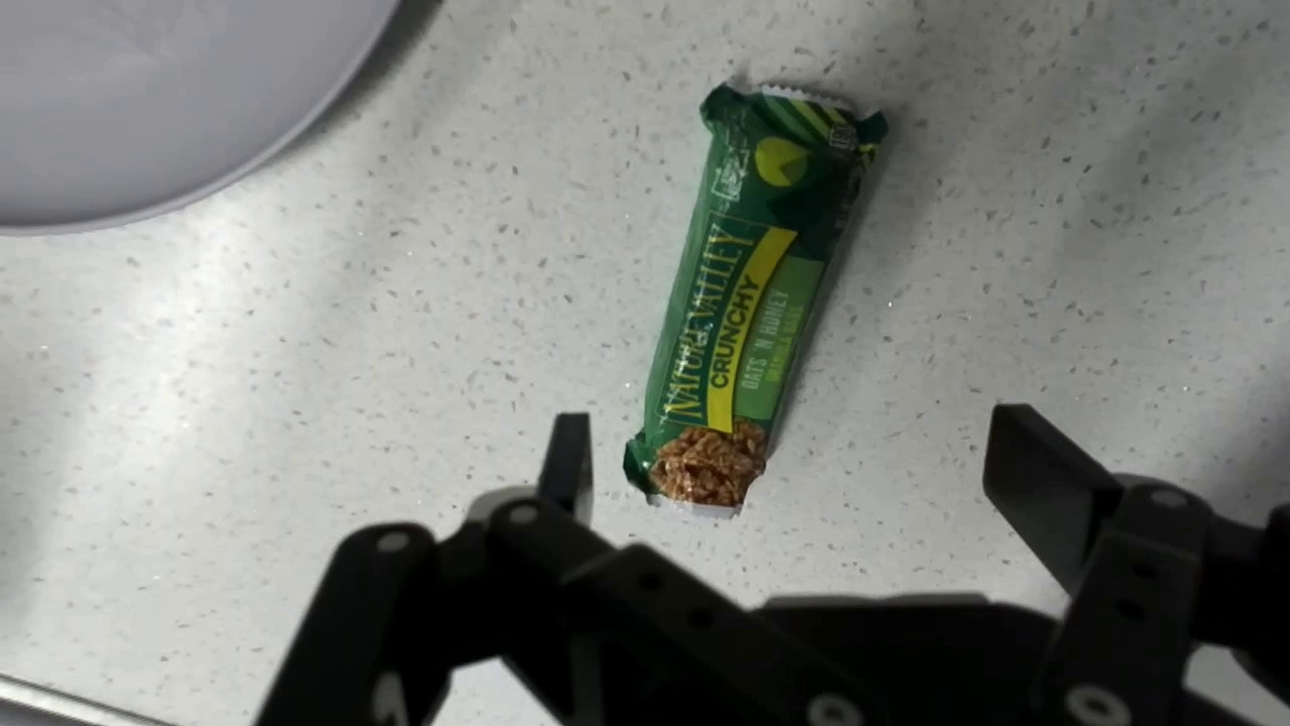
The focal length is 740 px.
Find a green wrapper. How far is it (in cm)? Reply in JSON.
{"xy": [794, 147], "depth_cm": 19.4}
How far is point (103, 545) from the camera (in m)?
0.268
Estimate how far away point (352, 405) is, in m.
0.246
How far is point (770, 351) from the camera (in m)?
0.214
